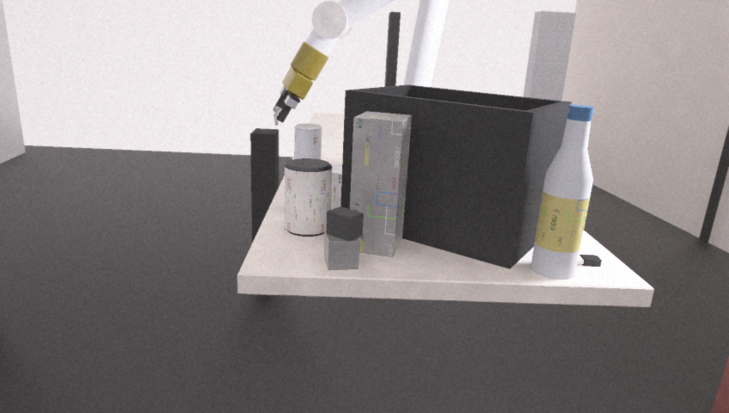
how far away is the cube at pixel [340, 253] from the spot at [675, 360]
[millimeters] Just the number. 2080
Estimate how far from the lens the spot at [346, 305] is. [millimeters] Just the number. 2492
Which is at a greater distance from the camera, the block at pixel [345, 224] or the spot at [379, 98]? spot at [379, 98]
I need to know: is the bottle at pixel [565, 200] nearer the camera than the spot at [321, 235] is? Return a boolean. true
Give an estimate of the distance between the bottle at pixel [565, 200] and the box at pixel [380, 179]. [millimeters] Just the number. 246
Give me the depth of the cube at pixel [340, 253]. [millimeters] Just the number. 702
What is the depth value of the box at pixel [380, 179], in millimeters? Just the number. 730
